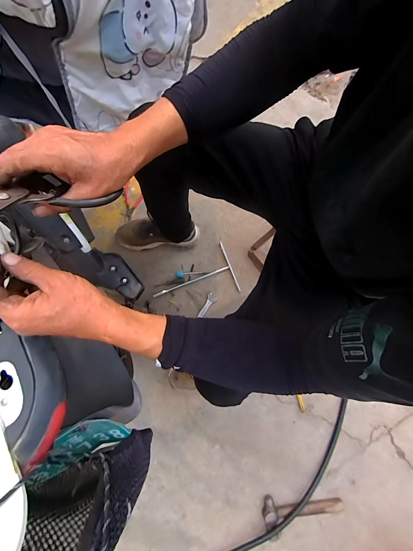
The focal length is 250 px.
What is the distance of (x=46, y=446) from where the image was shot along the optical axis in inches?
10.19

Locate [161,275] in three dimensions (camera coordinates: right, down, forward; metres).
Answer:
(-0.157, 0.002, 0.859)

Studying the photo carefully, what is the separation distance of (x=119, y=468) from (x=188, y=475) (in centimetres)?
59.9

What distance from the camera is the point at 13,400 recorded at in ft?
0.85

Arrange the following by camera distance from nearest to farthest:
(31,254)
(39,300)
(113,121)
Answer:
(39,300)
(31,254)
(113,121)

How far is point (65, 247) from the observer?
0.55 meters

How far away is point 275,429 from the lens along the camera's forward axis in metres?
0.81

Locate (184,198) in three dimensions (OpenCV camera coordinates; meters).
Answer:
(-0.053, -0.187, 0.597)

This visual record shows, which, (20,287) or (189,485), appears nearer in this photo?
(20,287)

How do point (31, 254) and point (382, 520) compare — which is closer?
point (31, 254)

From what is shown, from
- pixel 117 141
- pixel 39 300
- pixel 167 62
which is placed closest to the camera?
pixel 39 300

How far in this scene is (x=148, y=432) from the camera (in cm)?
45.3

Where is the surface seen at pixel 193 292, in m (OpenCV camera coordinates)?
(-0.044, 0.059, 0.860)

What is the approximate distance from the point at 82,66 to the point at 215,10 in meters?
0.91

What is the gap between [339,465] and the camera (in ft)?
2.45

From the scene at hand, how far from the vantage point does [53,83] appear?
25.98 inches

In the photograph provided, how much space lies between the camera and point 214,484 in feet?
2.46

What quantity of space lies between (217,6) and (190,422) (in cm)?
163.7

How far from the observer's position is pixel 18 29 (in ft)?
1.74

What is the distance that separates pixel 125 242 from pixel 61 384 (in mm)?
610

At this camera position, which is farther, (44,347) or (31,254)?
(31,254)

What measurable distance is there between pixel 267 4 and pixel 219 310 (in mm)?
1367

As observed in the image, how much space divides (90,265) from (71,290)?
1.133 ft
